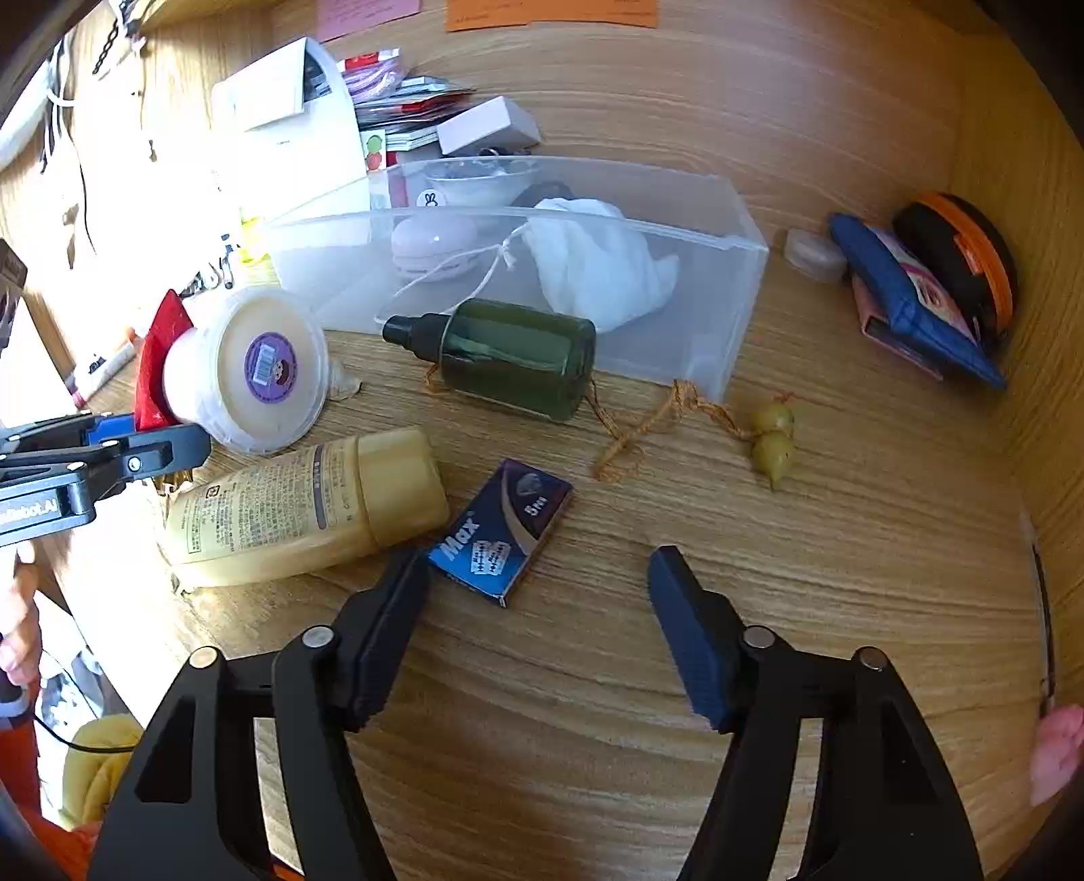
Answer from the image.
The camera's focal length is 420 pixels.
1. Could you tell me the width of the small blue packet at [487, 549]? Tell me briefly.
The small blue packet at [487, 549]: about 26 mm.
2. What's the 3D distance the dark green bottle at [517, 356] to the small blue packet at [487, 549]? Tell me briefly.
Roughly 67 mm in a straight line.
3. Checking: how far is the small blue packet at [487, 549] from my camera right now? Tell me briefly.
Depth: 119 mm.
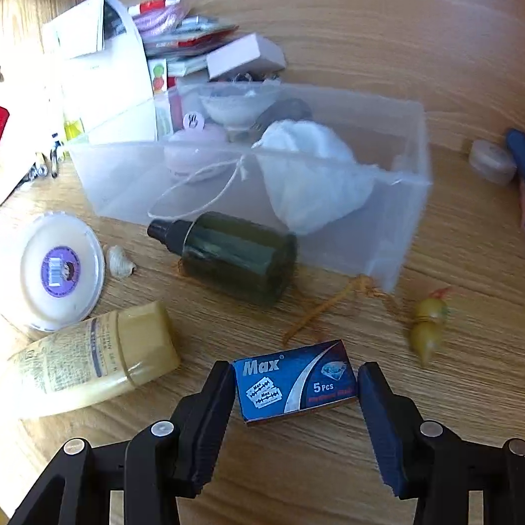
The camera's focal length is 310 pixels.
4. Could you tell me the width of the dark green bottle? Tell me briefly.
The dark green bottle: about 37 mm.
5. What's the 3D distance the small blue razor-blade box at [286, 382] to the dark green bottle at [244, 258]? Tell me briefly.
Roughly 62 mm in a straight line.
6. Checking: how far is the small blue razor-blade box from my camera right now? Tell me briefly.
Depth: 115 mm.
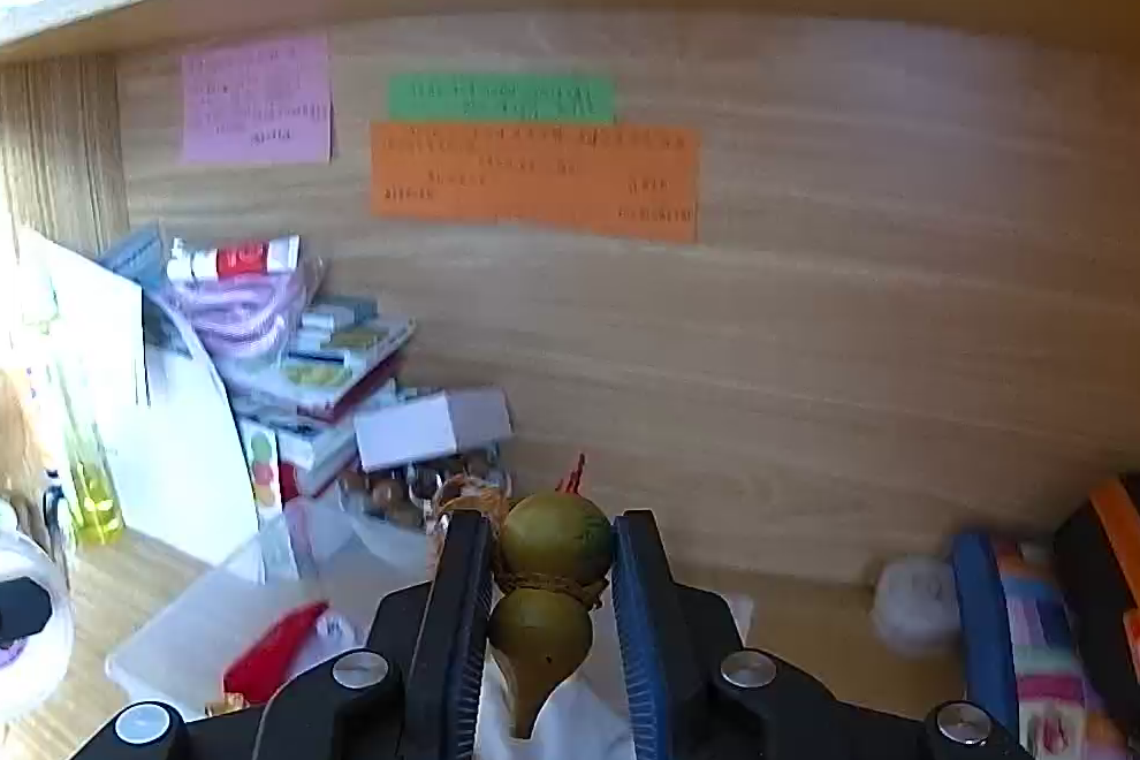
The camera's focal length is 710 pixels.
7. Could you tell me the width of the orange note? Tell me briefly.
The orange note: about 58 mm.
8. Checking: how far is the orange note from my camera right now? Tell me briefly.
Depth: 388 mm.
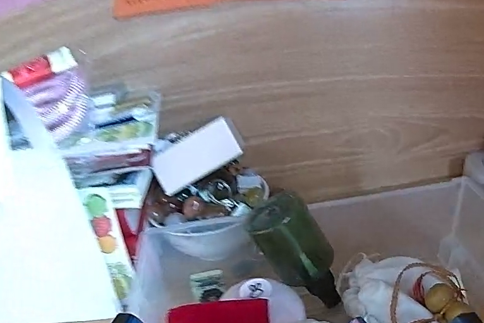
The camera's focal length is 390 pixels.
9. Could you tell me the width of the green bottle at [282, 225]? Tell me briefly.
The green bottle at [282, 225]: about 39 mm.
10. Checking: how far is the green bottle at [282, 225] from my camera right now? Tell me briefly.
Depth: 229 mm.
